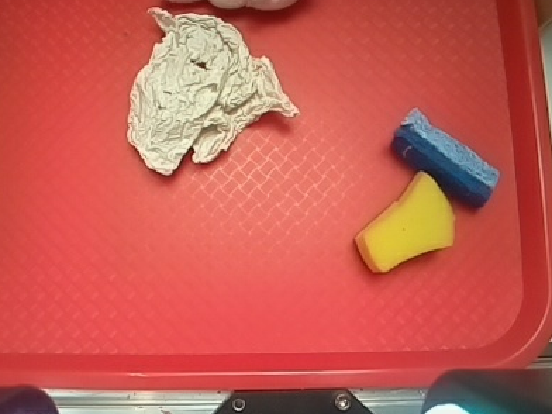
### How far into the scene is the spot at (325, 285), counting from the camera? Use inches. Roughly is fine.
11

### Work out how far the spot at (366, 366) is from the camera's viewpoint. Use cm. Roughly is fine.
26

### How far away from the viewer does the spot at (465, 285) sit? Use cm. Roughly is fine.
29

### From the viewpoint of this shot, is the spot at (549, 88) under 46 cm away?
Yes.

